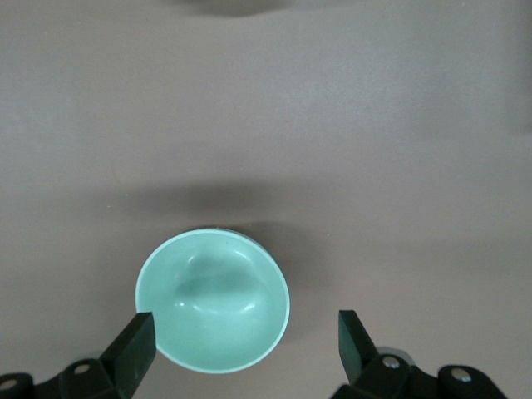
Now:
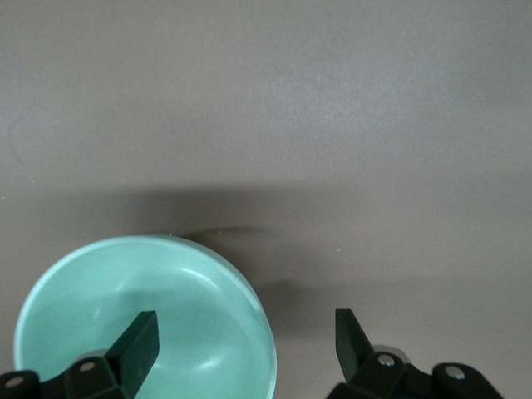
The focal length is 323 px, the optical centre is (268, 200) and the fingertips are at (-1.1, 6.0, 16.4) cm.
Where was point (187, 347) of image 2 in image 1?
[230, 300]
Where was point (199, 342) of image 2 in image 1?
[238, 297]
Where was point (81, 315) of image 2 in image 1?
[167, 279]
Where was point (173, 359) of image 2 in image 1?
[221, 307]
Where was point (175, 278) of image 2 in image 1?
[223, 255]
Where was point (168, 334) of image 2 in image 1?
[218, 292]
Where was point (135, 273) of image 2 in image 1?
[198, 252]
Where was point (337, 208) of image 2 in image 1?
[326, 202]
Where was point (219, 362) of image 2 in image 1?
[251, 310]
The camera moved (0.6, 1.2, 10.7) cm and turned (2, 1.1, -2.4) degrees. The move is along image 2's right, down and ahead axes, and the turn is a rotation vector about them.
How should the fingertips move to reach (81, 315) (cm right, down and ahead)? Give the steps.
In image 1: (167, 279)
Lens distortion: small
Corrected for the turn = (167, 279) rotated by (-2, -1.1, 2.4) degrees = (156, 287)
Shift in x = 156 - 81 = 75 px
Pixels from centre = 156 - 268 = -112 px
Depth = (focal length * move right - pixels from centre * move ahead) / shift = (323 * 0.6 - (-112) * 10.7) / 75 = (193.8 - (-1198.4)) / 75 = 1392.2 / 75 = 18.6 cm
Right of the camera = (x - centre x) * depth / focal length = (81 - 268) * 18.6 / 323 = -10.8 cm
Down from the camera = (y - centre y) * depth / focal length = (315 - 200) * 18.6 / 323 = 6.6 cm
Offset = (right, down, depth) - fingertips = (-10.8, 6.6, 18.6) - (-1.1, 6.0, 16.4) = (-9.7, 0.6, 2.2) cm
Between the fingers? no
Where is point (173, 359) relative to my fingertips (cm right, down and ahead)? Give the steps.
In image 1: (221, 307)
Lens distortion: small
Corrected for the turn = (221, 307) rotated by (-2, -1.1, 2.4) degrees = (209, 318)
Shift in y = 318 - 359 = -41 px
Pixels from centre = 318 - 200 = 118 px
Depth = (focal length * move down - pixels from centre * move ahead) / shift = (323 * 1.2 - 118 * 10.7) / (-41) = (387.6 - 1262.6) / (-41) = -875 / (-41) = 21.3 cm
Right of the camera = (x - centre x) * depth / focal length = (173 - 268) * 21.3 / 323 = -6.3 cm
Down from the camera = (y - centre y) * depth / focal length = (359 - 200) * 21.3 / 323 = 10.5 cm
Offset = (right, down, depth) - fingertips = (-6.3, 10.5, 21.3) - (-1.1, 6.0, 16.4) = (-5.2, 4.5, 4.9) cm
Between the fingers? no
